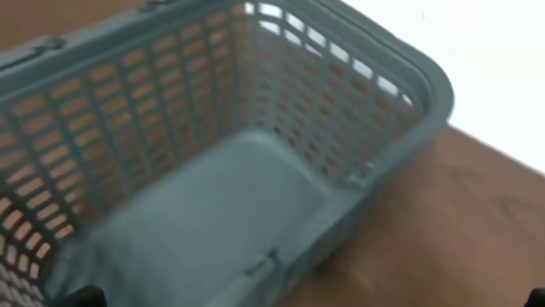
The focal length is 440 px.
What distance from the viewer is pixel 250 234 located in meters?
0.580

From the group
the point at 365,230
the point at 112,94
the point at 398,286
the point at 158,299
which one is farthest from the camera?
the point at 365,230

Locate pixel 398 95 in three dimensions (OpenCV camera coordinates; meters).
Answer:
(0.133, -0.061, 0.448)

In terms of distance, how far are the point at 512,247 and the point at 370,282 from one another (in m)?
0.228

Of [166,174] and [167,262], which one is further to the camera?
[166,174]

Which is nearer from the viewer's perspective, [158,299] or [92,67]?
[92,67]

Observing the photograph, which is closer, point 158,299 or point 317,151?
point 158,299

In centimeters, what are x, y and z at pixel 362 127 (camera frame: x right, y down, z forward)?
(10.8, -3.1, 51.2)

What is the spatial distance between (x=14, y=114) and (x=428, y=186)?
55.0 cm

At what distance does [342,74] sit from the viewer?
1.638 feet

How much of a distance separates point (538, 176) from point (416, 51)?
42.5 centimetres

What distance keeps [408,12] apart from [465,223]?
0.344 metres

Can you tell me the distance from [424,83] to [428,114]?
0.141 feet

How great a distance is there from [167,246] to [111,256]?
6.6cm

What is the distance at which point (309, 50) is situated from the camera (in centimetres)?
52.0

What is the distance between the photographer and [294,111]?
1.974 ft

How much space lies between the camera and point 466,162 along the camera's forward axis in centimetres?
70.4

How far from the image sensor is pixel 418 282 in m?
0.569

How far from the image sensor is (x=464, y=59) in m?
0.666

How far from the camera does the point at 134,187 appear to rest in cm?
57.6

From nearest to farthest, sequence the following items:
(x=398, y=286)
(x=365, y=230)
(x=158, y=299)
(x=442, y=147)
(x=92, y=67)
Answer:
(x=92, y=67) → (x=158, y=299) → (x=398, y=286) → (x=365, y=230) → (x=442, y=147)

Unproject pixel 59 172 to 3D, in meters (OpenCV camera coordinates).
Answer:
(-0.224, 0.021, 0.480)

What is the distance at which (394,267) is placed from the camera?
582 mm
